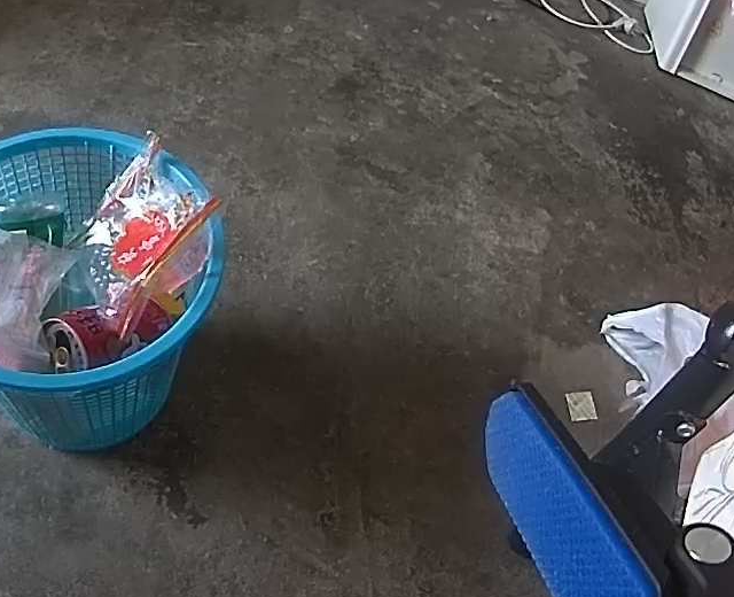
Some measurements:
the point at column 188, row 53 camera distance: 99 cm
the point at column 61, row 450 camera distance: 62 cm
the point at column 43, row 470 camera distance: 60 cm
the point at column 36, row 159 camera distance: 56 cm
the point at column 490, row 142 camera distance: 101 cm
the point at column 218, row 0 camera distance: 109 cm
